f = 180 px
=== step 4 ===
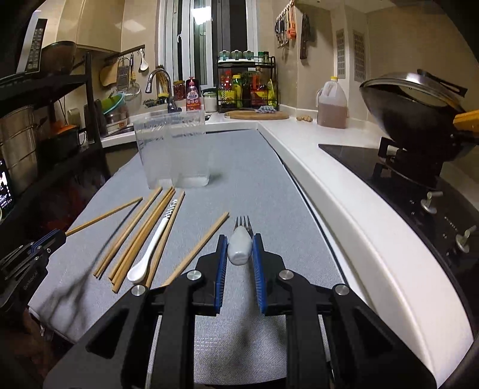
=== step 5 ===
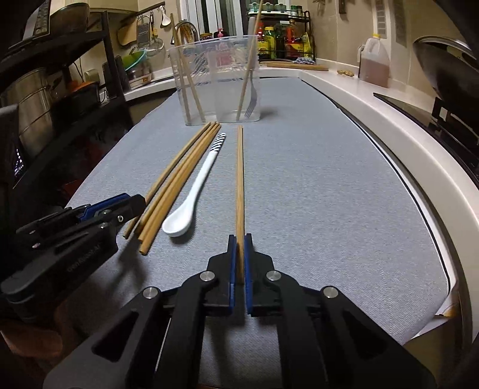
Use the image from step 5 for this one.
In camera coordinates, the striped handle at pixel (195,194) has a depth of seventeen centimetres.
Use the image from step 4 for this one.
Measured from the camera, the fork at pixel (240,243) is twelve centimetres away.
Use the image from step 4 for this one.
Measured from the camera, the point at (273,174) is forty-one centimetres away.
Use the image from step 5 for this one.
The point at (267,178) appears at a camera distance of nineteen centimetres.
